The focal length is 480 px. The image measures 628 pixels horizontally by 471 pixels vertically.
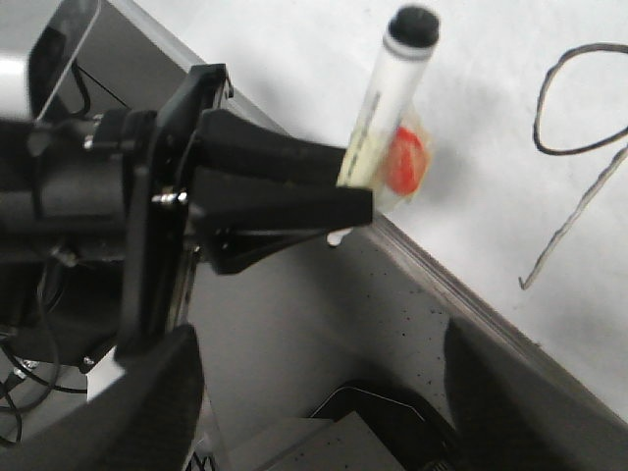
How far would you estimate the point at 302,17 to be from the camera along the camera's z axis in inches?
11.10

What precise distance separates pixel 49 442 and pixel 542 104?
0.19 metres

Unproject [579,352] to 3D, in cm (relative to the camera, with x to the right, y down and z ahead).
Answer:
(11.3, 5.5, 21.0)

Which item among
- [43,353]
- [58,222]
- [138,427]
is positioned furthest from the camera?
[43,353]

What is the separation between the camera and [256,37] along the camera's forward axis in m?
0.32

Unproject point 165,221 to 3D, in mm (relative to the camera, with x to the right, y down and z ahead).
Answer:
(-58, -2, 182)

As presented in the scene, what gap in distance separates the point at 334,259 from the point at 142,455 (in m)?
1.21

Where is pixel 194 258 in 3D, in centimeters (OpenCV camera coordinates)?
(-5.1, 1.4, 19.8)

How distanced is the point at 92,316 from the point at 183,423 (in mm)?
352

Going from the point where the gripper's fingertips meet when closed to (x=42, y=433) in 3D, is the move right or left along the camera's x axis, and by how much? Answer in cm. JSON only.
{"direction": "left", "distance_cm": 4.1}

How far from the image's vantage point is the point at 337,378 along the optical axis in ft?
3.92

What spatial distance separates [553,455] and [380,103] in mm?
119

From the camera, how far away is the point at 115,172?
7.03 inches

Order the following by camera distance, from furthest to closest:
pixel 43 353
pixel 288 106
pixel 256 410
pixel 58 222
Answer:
pixel 256 410
pixel 43 353
pixel 288 106
pixel 58 222

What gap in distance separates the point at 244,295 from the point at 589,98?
4.103ft

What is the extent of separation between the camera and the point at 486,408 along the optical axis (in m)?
0.09

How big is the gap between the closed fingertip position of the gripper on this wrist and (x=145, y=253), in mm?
85

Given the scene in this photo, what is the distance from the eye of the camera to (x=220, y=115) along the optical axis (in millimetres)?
204

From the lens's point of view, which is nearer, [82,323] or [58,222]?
[58,222]

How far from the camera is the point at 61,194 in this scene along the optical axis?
0.18m

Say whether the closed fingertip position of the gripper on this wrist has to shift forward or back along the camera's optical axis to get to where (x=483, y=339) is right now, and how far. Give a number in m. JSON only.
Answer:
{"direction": "back", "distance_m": 0.018}

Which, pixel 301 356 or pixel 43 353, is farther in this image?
pixel 301 356

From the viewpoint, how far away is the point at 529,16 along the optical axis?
0.611 feet

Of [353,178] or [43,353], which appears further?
[43,353]

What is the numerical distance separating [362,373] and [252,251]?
1045 mm

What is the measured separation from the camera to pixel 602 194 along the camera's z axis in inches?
7.27

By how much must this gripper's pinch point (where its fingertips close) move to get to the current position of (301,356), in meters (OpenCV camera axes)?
(-0.043, 0.309, 1.131)
